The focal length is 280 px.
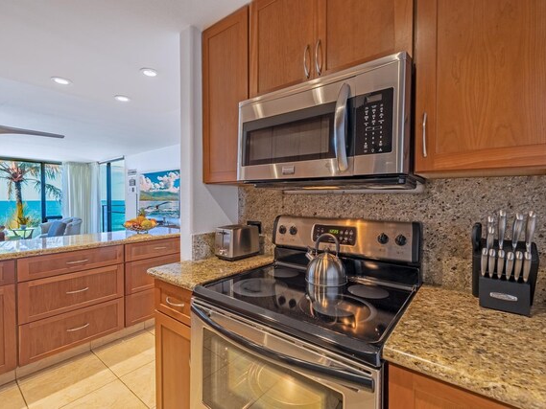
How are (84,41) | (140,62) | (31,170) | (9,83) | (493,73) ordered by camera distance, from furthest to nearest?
(31,170)
(9,83)
(140,62)
(84,41)
(493,73)

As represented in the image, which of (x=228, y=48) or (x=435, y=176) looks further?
(x=228, y=48)

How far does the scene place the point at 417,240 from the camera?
1.15m

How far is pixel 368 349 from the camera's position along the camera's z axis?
2.34ft

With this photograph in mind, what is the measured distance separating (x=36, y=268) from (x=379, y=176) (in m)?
2.38

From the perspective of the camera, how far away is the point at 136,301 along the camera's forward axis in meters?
2.64

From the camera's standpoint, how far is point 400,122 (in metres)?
0.95

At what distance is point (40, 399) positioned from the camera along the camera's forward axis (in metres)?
1.79

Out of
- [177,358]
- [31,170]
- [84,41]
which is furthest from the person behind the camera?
[31,170]

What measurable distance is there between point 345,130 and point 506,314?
2.60 ft

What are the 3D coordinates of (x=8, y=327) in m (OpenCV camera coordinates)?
(-1.79, 0.83, 1.90)

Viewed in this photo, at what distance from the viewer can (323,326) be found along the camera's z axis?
831mm

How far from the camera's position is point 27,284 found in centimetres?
198

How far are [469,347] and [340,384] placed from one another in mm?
340

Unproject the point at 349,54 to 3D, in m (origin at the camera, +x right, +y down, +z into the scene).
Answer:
(0.31, -0.60, 1.11)

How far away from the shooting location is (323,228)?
1.43 meters

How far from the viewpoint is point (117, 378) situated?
2.01 metres

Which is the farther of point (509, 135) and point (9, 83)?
point (9, 83)

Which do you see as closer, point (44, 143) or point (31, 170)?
point (44, 143)

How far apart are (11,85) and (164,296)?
2497 millimetres

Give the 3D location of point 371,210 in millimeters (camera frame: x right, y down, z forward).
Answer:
(486, 29, 1374)

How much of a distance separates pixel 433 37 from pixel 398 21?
142 millimetres

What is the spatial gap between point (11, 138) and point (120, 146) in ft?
4.98
